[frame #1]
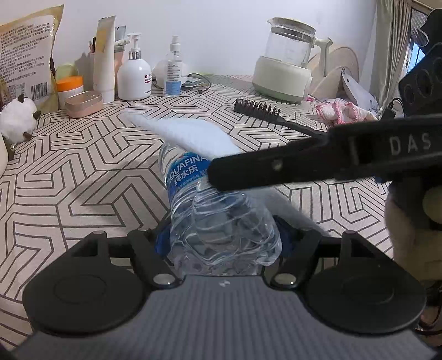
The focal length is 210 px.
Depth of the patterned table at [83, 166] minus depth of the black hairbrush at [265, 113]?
-0.183m
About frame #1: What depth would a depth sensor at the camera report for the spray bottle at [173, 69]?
0.391m
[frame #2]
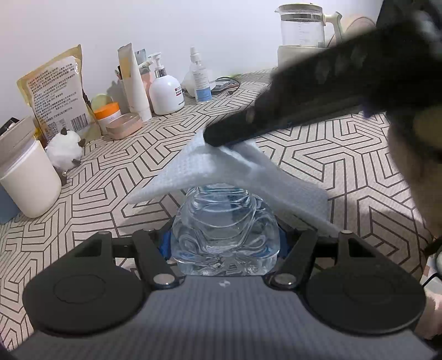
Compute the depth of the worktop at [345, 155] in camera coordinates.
0.229m
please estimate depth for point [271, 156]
0.259m
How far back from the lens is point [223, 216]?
0.120m
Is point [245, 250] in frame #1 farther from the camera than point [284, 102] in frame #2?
yes
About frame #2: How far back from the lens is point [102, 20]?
0.380m
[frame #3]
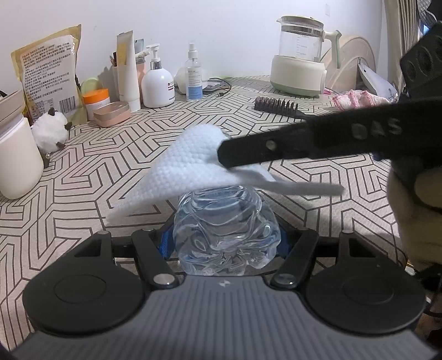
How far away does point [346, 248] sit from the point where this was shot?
0.075m
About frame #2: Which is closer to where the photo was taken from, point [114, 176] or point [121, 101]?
point [114, 176]
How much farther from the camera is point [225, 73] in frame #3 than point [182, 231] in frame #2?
0.592m
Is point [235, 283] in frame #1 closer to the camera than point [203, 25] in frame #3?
yes
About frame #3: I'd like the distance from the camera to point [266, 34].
0.675m
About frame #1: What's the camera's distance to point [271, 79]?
0.518m
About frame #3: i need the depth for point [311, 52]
0.508m
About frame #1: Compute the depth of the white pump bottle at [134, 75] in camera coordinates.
0.354m
